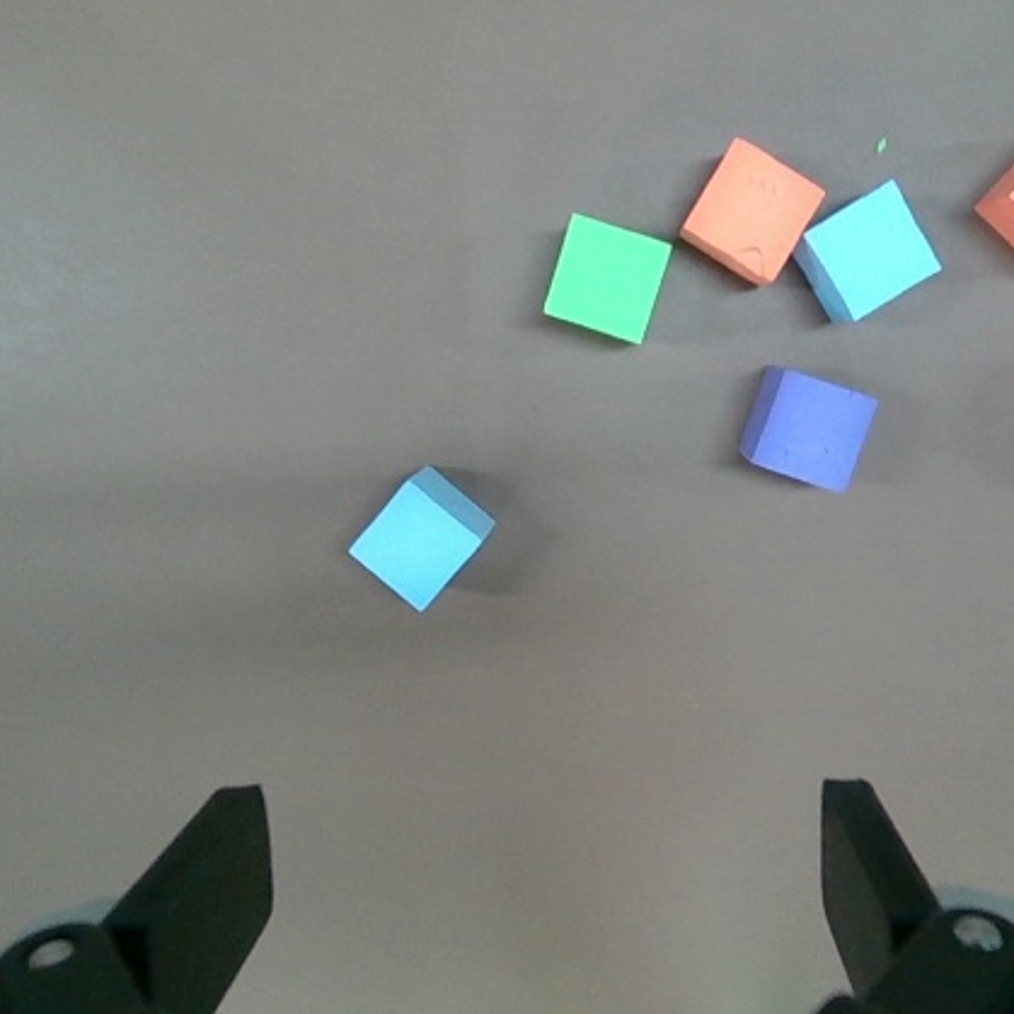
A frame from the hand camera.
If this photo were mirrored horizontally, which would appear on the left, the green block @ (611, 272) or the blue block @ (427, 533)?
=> the green block
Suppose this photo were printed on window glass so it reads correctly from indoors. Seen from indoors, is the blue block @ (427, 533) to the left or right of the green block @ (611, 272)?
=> left
